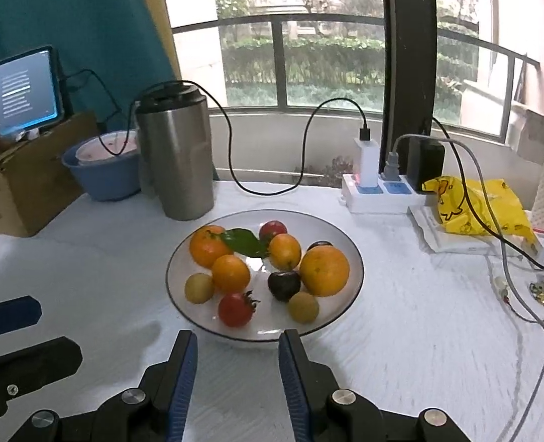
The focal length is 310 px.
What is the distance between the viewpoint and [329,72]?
1.695m

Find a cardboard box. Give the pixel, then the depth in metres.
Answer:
(16, 190), 0.326 metres

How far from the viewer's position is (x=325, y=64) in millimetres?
1671

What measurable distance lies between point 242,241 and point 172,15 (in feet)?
6.548

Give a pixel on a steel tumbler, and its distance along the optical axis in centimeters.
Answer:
[179, 155], 34.3 centimeters

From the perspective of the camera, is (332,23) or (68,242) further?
(332,23)

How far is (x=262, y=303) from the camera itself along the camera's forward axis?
26.2cm

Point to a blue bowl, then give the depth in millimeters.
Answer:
[101,175], 391 millimeters

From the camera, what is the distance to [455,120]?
1755mm

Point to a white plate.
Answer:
(347, 250)

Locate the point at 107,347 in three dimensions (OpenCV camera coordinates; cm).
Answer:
(-14.0, 10.7, 22.2)

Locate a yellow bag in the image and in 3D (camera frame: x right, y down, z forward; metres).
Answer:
[478,205], at (0.230, -0.024, 0.288)

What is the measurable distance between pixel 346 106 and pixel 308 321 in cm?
182.1

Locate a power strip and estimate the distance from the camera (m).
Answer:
(377, 193), 0.384 m

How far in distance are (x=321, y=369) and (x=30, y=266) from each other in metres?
0.394

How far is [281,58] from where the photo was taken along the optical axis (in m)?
1.694

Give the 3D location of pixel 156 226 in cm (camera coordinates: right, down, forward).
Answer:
(-14.9, 0.5, 38.1)

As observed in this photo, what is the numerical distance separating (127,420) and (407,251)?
32.4 centimetres

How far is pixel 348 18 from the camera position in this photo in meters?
1.466

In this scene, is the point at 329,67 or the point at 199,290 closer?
the point at 199,290

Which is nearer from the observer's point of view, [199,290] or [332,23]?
[199,290]

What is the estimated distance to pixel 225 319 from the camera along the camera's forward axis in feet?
0.757

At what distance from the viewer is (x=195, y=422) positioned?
6.84 inches
